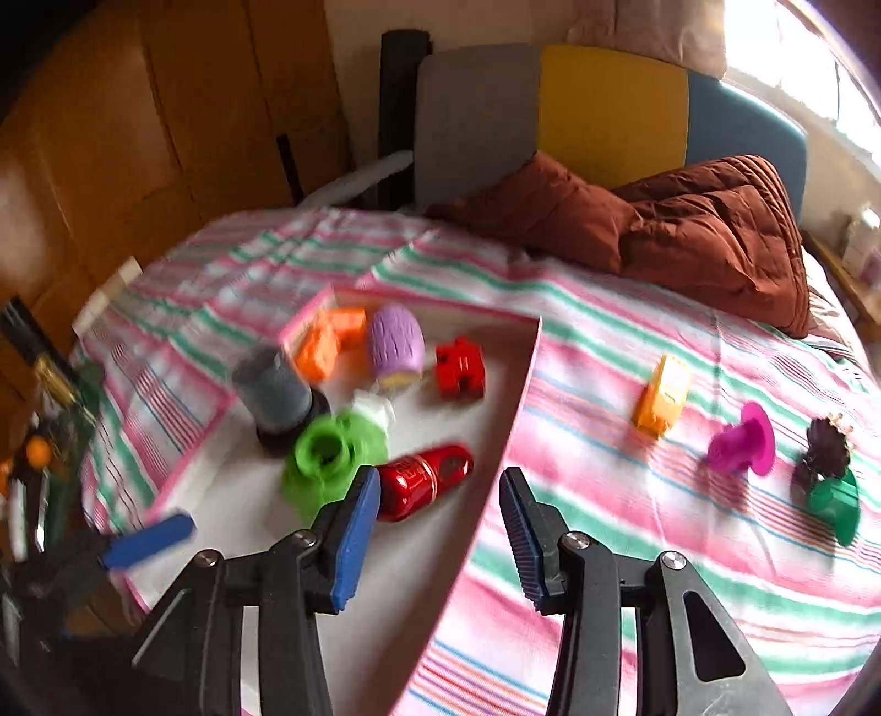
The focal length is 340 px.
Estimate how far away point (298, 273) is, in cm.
37.1
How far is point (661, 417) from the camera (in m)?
0.176
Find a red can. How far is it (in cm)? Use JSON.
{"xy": [424, 482], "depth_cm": 15.2}
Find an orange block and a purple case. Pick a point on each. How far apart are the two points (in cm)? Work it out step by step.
Orange block: pixel (664, 399), depth ~ 18.2 cm
Purple case: pixel (395, 346), depth ~ 22.5 cm
Offset across the image ~ 17.7 cm
Depth offset = 22.5 - 18.2 = 4.3 cm
Distance = sqrt(offset across the image**2 + depth offset**2) = sqrt(17.7**2 + 4.3**2) = 18.2 cm
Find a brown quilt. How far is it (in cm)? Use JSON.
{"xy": [688, 220], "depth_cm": 27.3}
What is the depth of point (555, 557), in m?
0.071
